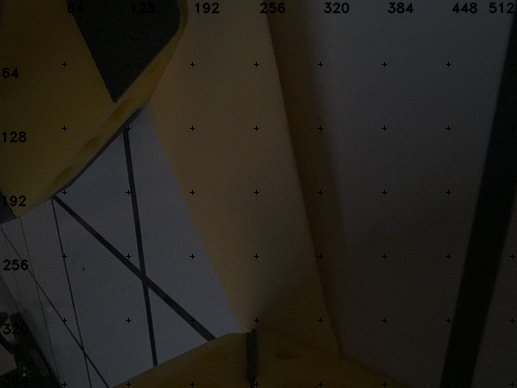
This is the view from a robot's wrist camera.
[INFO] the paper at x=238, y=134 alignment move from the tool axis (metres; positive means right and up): -0.003, 0.046
